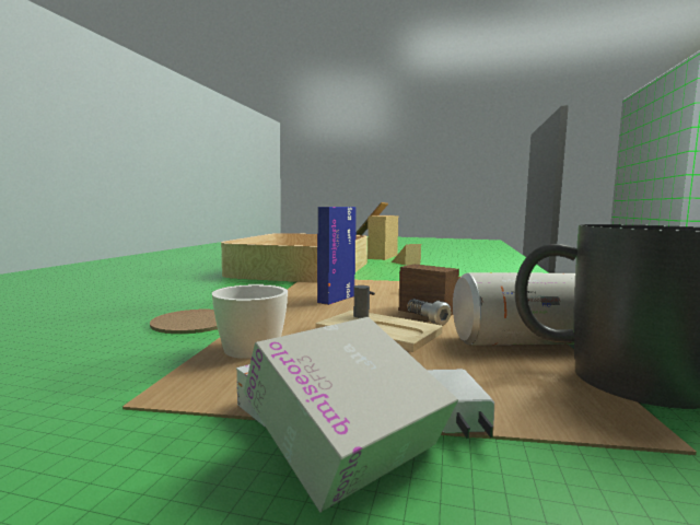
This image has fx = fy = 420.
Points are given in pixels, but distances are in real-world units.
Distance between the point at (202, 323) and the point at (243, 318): 12.7 centimeters
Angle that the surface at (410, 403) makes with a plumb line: 67°
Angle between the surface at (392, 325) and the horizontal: 7°
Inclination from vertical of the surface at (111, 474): 90°
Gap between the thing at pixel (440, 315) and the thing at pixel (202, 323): 19.6 centimeters
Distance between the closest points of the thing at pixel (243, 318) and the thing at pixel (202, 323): 5.4 centimeters
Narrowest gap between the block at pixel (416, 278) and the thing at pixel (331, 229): 8.5 centimeters
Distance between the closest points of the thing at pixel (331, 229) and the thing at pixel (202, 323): 11.3 centimeters
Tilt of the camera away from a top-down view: 82°
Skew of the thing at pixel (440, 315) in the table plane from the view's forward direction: 34°
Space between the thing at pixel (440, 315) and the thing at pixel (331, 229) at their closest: 10.6 centimeters
